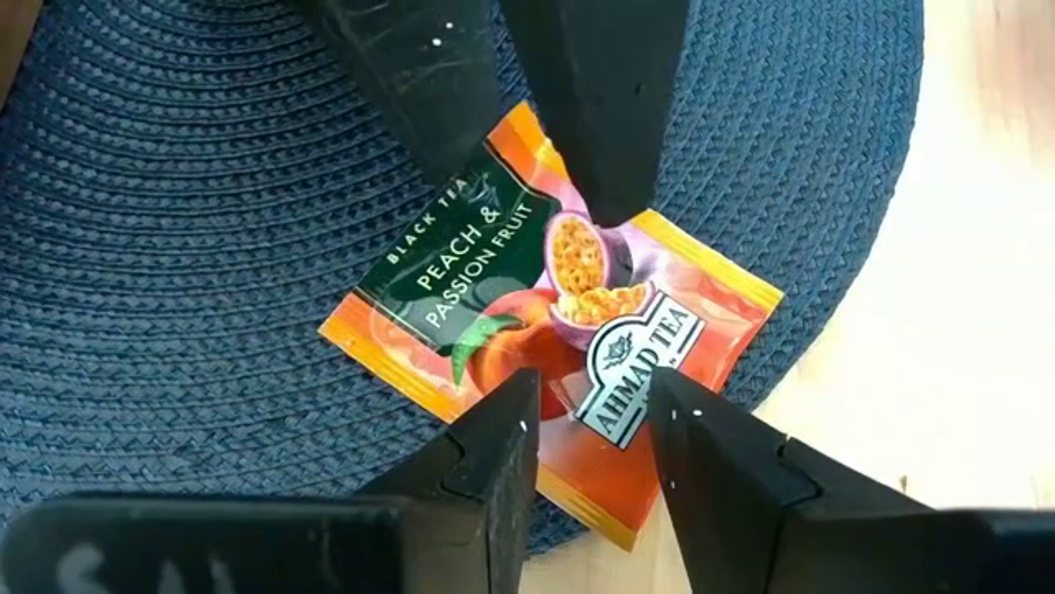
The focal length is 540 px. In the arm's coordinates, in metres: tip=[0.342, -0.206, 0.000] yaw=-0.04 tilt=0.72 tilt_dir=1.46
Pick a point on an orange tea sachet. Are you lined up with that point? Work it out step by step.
Orange tea sachet: at (506, 287)
Where the gripper would land if it went straight down: (579, 399)
Offset right in the picture ≈ -0.016 m
Offset up in the picture ≈ 0.024 m
Picture right, in the arm's axes = (cos(yaw), sin(yaw)) = (cos(-0.04), sin(-0.04)) = (0.999, -0.040)
Picture up, in the arm's axes = (-sin(yaw), cos(yaw)) = (0.040, 0.999)
Move = offset right · picture right + offset up · picture up = -0.016 · (0.999, -0.040) + 0.024 · (0.040, 0.999) = (-0.015, 0.025) m
New position = tip + move = (0.342, -0.206) + (-0.015, 0.025) = (0.327, -0.181) m
Length of the move = √((-0.015)² + 0.025²) = 0.029 m
Lined up (within 0.02 m)? 0.029 ≥ 0.02, so no
